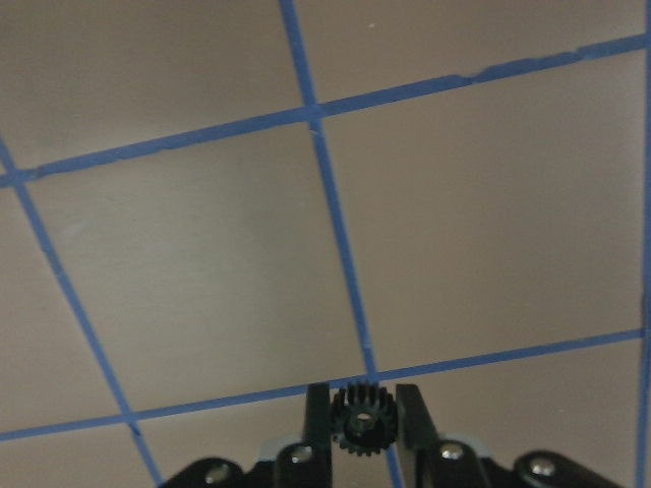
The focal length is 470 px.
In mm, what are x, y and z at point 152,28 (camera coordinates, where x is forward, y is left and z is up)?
(325, 121, 148)

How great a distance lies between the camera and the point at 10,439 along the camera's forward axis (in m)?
0.47

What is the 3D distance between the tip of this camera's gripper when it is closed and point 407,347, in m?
0.27

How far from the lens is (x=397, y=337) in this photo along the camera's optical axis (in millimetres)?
414

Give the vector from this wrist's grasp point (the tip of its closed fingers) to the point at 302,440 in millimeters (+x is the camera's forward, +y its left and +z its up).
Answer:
(-38, 18, 7)

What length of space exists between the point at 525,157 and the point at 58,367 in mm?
442

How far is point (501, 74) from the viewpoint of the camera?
0.33 m

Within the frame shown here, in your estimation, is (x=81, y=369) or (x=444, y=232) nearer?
(x=444, y=232)

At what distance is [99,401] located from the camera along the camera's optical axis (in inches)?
17.70

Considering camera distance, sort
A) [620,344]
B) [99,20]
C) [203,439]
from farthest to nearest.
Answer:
[203,439], [620,344], [99,20]

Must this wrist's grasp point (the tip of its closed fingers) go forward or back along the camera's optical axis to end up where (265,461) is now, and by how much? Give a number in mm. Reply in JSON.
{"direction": "back", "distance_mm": 39}

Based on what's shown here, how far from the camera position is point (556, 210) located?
1.204 ft

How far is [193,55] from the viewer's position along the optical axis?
0.33 meters

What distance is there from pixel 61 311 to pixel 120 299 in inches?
2.21

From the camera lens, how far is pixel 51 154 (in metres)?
0.36

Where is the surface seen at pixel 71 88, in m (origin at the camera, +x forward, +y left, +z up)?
(0.342, 0.185, 0.113)

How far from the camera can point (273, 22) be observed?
0.32 metres

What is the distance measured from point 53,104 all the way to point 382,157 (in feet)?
0.81

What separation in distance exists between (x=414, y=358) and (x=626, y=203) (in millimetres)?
211

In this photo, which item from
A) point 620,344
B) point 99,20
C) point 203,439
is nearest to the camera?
point 99,20

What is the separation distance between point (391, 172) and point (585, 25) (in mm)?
162

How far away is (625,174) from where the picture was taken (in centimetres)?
35.5

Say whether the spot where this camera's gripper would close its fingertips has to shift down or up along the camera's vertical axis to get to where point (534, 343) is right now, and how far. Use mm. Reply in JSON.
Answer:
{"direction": "down", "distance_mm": 29}

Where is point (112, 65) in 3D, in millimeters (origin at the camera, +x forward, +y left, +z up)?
(335, 153, 127)

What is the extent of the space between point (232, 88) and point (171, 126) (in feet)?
0.18

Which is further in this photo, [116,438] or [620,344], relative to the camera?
[116,438]

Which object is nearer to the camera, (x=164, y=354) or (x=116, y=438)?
(x=164, y=354)
